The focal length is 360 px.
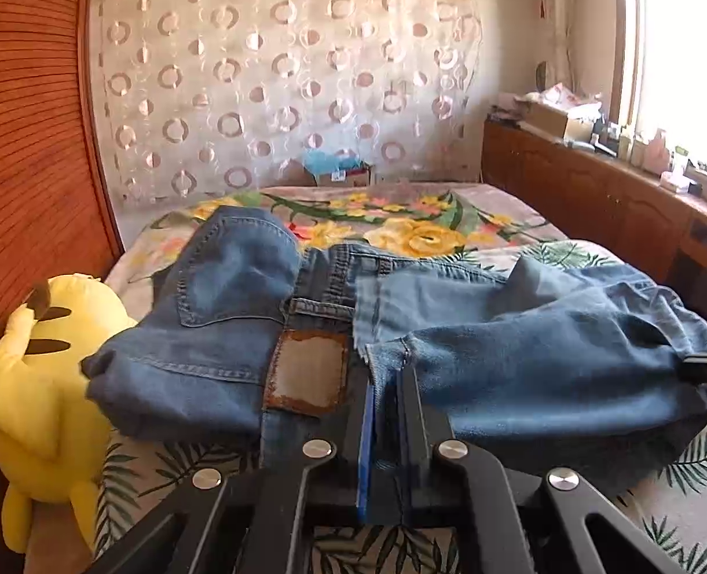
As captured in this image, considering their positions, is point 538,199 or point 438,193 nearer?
point 438,193

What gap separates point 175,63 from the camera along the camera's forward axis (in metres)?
1.371

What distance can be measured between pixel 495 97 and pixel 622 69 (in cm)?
81.8

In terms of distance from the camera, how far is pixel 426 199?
4.221ft

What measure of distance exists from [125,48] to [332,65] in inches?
43.97

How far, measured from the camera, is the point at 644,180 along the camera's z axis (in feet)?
3.298

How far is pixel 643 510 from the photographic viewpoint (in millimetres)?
140

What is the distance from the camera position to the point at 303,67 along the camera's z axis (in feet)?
5.120

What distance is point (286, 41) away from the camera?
4.806ft

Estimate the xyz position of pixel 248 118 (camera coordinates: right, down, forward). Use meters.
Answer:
(-0.551, -0.855, 1.633)

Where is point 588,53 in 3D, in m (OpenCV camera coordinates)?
(1.232, -1.290, 1.317)

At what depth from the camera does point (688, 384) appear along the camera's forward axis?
154mm

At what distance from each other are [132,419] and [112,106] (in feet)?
6.335

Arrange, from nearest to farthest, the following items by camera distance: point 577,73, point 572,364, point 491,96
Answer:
point 572,364 → point 577,73 → point 491,96

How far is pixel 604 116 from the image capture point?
136.9 centimetres

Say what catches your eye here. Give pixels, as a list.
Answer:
- bed [701,482]

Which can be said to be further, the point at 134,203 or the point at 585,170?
the point at 134,203

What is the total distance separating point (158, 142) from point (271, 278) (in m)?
1.732
